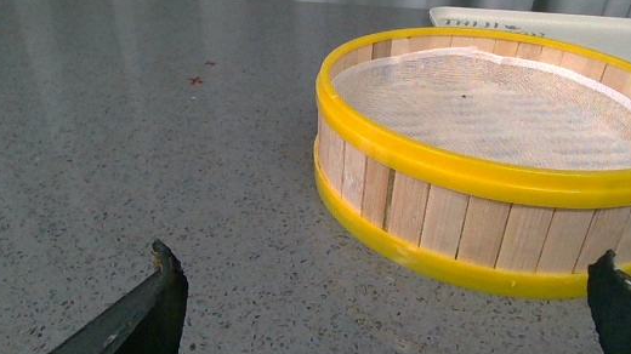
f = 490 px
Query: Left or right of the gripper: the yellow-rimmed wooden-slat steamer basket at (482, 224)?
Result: right
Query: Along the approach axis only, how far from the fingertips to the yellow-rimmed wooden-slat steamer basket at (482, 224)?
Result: ~3.6 inches
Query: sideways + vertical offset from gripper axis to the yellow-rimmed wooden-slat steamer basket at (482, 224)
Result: 2.1 inches right; 2.0 inches down
